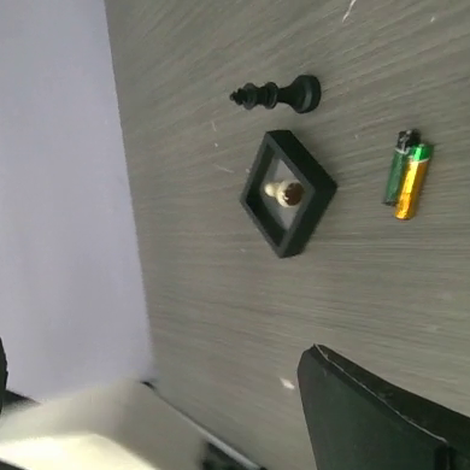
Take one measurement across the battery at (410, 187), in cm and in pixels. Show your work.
Actual size ≈ 4.2 cm
Endpoints: (402, 218), (423, 144)
Size in pixels = sqrt((423 - 402)^2 + (218 - 144)^2) = 77 px
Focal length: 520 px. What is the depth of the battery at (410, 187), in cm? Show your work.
Distance = focal length * actual size / size in pixels = 520 * 4.2 / 77 = 28.4 cm
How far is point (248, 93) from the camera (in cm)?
34.0
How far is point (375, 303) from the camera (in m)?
0.342
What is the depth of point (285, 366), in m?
0.453
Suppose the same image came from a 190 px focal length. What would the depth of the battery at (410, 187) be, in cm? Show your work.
Distance = focal length * actual size / size in pixels = 190 * 4.2 / 77 = 10.4 cm
